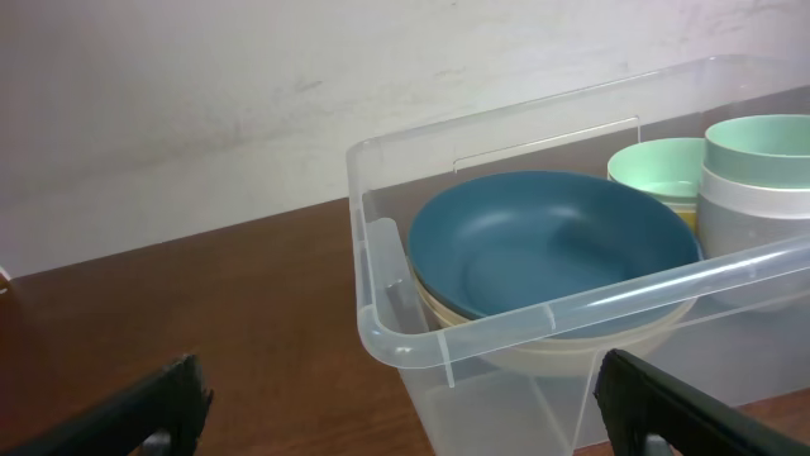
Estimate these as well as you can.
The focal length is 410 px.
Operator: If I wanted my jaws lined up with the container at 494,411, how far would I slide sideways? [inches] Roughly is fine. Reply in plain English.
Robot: Laterally, the container at 494,411 lies away from the gripper tips by 2 in to the right.
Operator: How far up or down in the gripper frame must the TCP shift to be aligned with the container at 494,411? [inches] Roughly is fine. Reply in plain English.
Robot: The up/down move of the end effector in its own frame that lines it up with the container at 494,411 is 4 in down.
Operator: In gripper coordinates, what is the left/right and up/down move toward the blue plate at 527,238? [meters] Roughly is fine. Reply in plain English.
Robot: The in-plane displacement from the gripper axis to the blue plate at 527,238 amounts to 0.11 m to the right and 0.10 m down.
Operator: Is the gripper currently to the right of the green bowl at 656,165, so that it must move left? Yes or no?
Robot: No.
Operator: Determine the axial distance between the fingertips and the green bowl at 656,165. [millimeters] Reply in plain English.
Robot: Looking down the gripper's axis, the fingertips are behind the green bowl at 656,165 by 329 mm.
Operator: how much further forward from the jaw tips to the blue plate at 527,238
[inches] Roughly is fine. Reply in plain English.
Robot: For the fingertips to be even with the blue plate at 527,238, the arm must advance 10 in.
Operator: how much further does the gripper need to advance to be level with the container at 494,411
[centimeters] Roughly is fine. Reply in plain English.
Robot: Ignoring sideways offset, the container at 494,411 is ahead of the fingertips along the approach axis by 8 cm.
